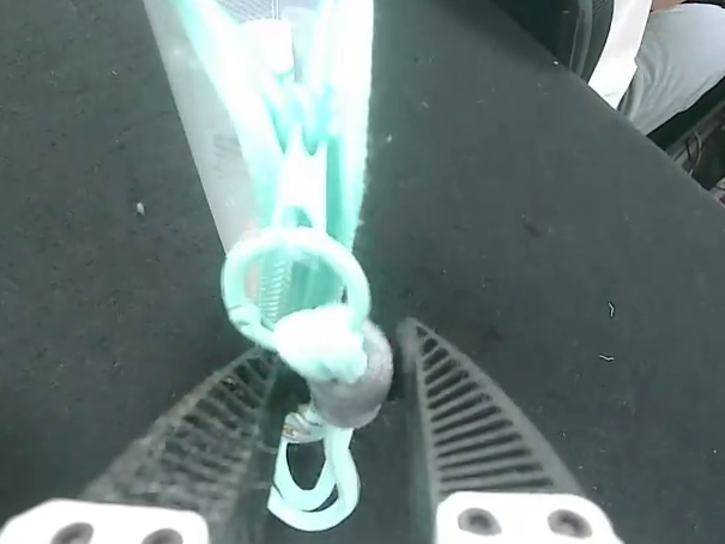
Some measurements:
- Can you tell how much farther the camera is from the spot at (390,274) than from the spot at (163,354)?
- Roughly 2.3 in.
